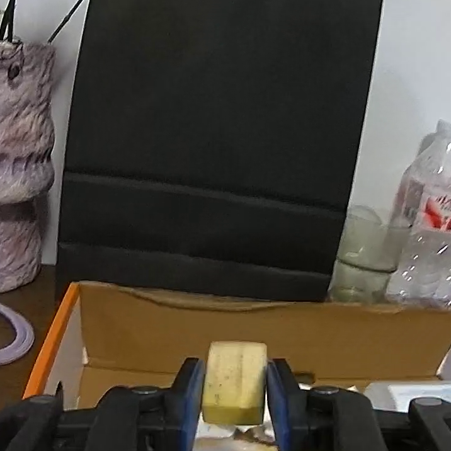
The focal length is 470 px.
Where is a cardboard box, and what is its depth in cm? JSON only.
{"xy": [111, 334], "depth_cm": 34.0}
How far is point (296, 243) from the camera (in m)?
0.427
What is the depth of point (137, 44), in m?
0.365
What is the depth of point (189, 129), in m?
0.393
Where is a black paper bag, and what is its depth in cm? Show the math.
Position in the image: (220, 101)
Endpoints: (70, 116), (356, 159)
Span in the image = √((356 - 70)² + (159 - 116)²) = 289 px
True span ≈ 25.1 cm
Depth = focal length · true span / span in the image = 470 · 25.1 / 289 = 40.8 cm
